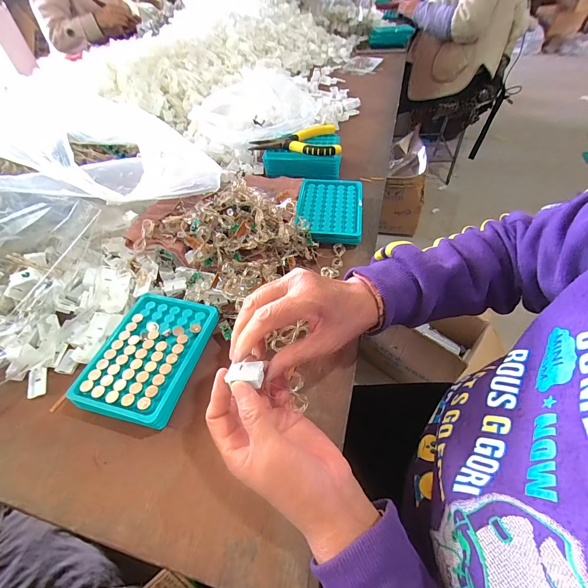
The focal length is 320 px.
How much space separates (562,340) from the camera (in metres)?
0.221

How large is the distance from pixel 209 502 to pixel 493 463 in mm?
215

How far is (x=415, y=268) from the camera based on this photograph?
29.6 centimetres

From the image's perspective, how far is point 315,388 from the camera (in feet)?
1.008

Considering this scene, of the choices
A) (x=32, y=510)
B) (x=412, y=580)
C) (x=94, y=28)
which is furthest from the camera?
(x=94, y=28)

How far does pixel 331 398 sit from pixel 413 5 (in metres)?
1.781

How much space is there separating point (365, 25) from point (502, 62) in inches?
31.58

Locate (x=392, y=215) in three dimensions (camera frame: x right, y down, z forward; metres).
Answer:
(0.455, -0.363, 1.469)

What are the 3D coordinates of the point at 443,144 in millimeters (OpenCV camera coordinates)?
(990, -993, 2102)

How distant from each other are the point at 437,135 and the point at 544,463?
7.351 ft

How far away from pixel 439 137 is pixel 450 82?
0.623 meters

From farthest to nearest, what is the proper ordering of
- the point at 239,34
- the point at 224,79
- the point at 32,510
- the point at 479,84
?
the point at 479,84 > the point at 239,34 > the point at 224,79 > the point at 32,510

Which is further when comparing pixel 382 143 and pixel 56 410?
pixel 382 143

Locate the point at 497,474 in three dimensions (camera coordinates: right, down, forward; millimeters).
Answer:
(137, 122, 214)

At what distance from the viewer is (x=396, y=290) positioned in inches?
11.17

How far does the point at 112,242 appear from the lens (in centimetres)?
43.5

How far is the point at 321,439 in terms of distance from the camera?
0.833ft

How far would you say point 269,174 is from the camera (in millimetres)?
570

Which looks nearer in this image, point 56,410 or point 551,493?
point 551,493

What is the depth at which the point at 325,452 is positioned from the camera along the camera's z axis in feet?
0.796

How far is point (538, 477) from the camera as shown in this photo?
19.1 cm

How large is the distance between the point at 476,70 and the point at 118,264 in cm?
178.4

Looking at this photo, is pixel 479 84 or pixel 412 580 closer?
pixel 412 580
